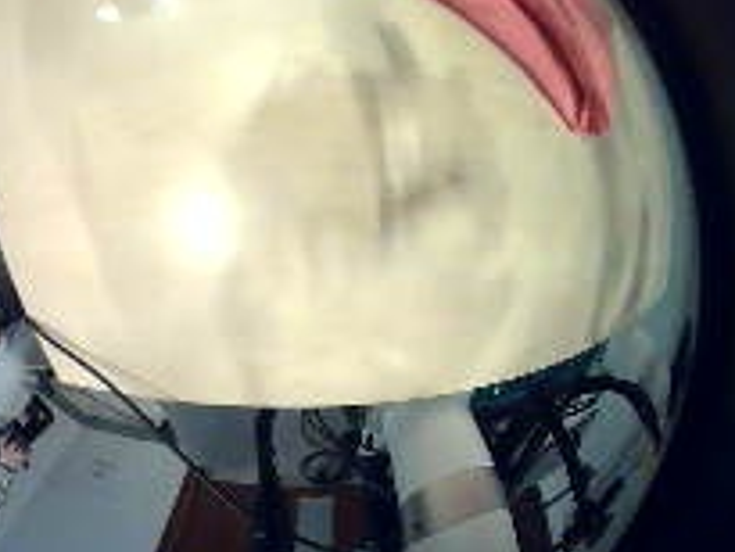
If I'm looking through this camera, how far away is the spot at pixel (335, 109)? 146 millimeters
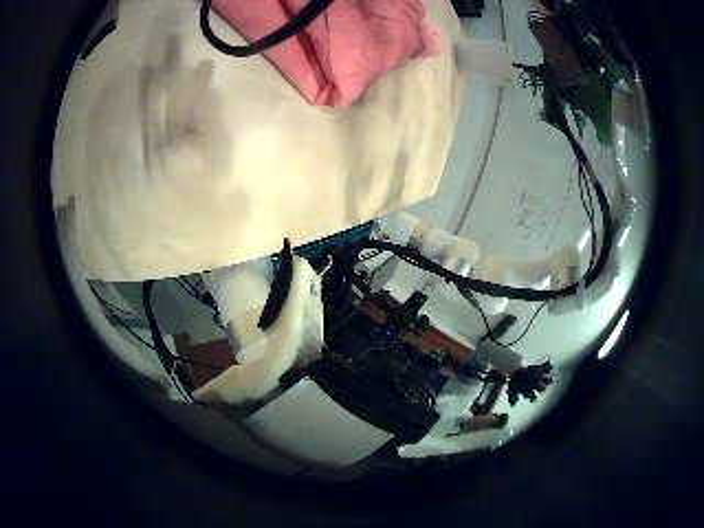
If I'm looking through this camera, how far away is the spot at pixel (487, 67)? 411 millimeters
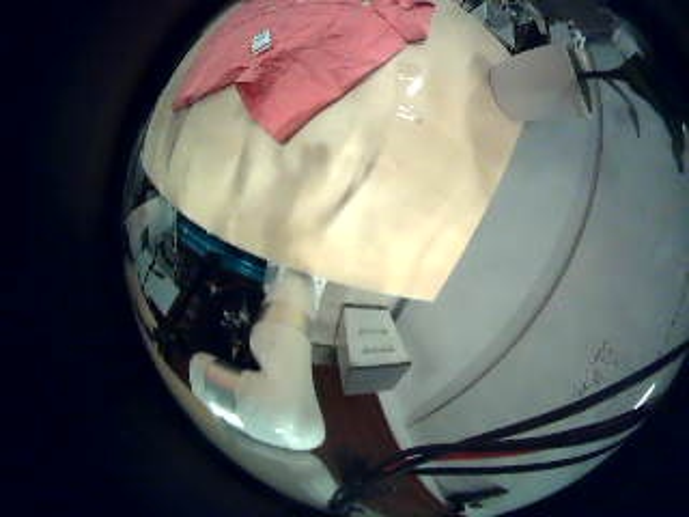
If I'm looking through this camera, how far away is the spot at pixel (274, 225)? 221 millimeters
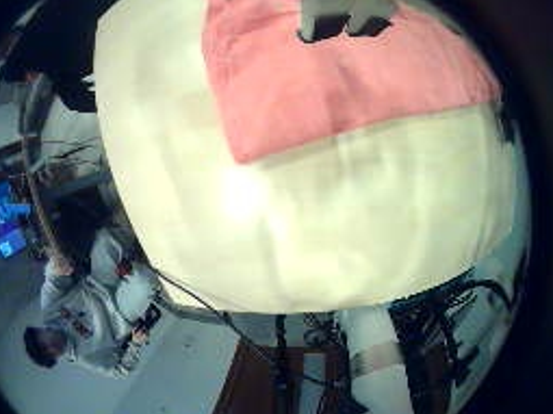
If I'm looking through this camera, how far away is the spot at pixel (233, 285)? 254 millimeters
